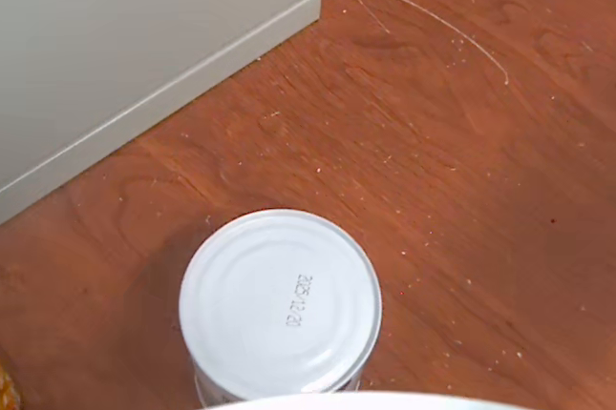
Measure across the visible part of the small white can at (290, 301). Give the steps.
True span ≈ 7.5 cm
Endpoints: (180, 314), (379, 292)
Span in pixels = √((379 - 180)² + (314 - 292)²) = 200 px
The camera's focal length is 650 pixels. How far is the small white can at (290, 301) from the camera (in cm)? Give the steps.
Distance from the camera = focal length · true span / span in pixels = 650 · 7.5 / 200 = 24.4 cm
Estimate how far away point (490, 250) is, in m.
0.34
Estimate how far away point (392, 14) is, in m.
0.42
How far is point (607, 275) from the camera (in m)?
0.34
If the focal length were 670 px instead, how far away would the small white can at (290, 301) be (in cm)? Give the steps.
Distance from the camera = focal length · true span / span in pixels = 670 · 7.5 / 200 = 25.1 cm
